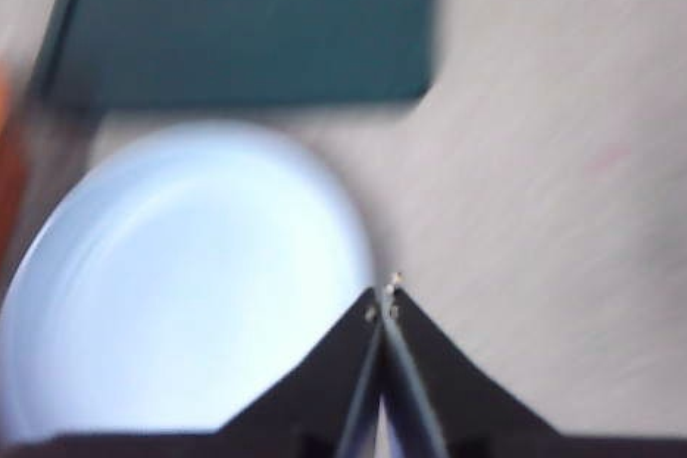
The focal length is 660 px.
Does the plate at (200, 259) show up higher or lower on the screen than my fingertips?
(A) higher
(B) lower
A

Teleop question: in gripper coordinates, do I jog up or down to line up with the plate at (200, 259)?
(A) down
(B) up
A

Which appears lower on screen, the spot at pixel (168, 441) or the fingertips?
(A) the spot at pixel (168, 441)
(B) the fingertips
A

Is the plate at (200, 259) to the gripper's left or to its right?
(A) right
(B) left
B

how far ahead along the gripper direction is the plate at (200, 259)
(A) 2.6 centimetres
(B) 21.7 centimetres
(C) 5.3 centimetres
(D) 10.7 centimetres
B

